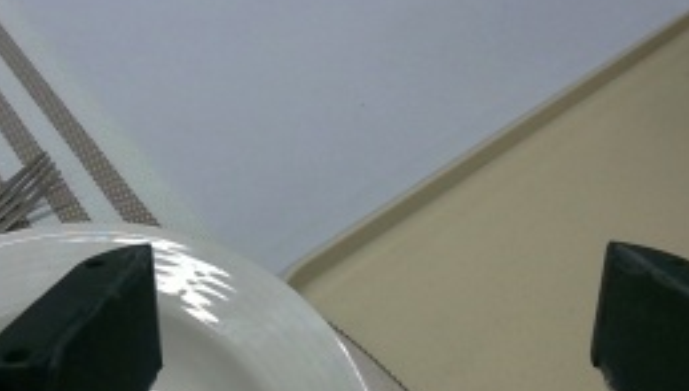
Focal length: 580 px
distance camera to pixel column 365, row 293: 0.240 m
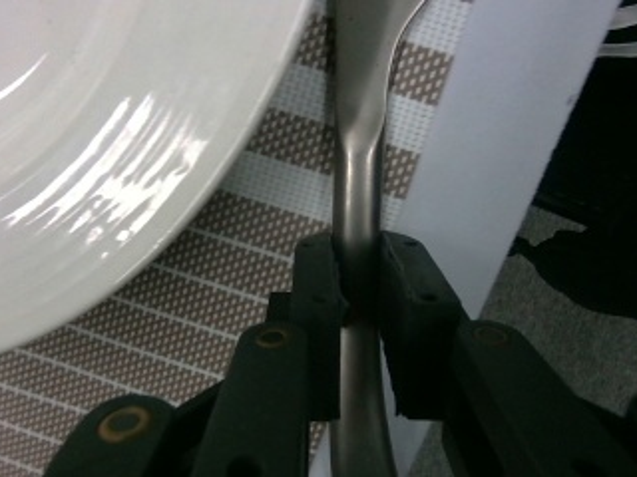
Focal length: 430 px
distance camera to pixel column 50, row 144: 0.086 m
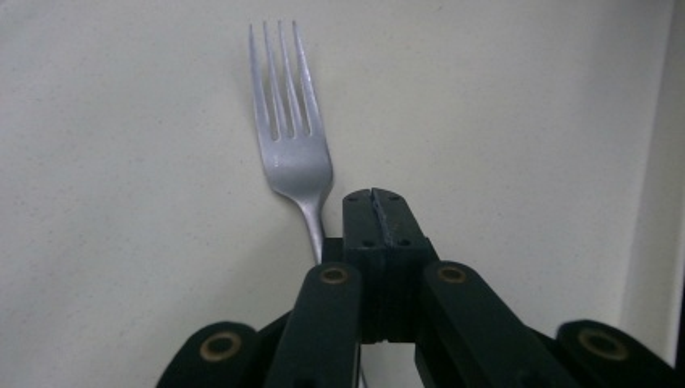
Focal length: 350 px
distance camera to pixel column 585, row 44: 0.174 m
